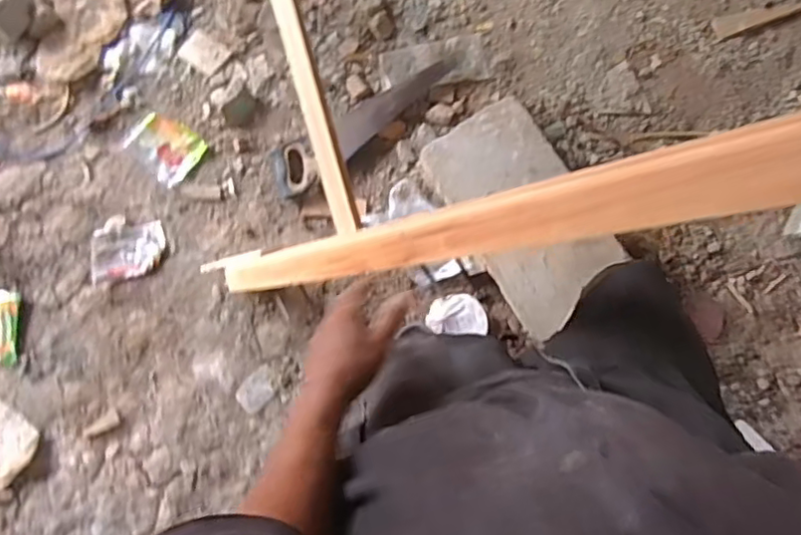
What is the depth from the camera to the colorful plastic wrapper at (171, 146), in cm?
142.1
